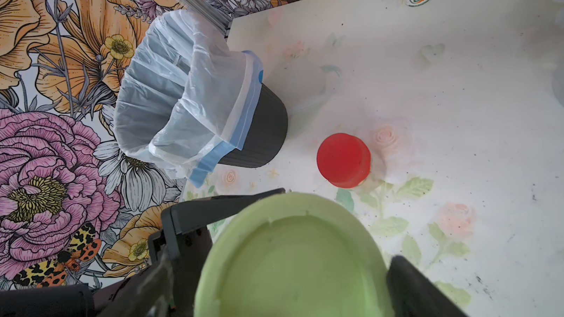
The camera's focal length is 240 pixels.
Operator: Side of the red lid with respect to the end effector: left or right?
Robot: right
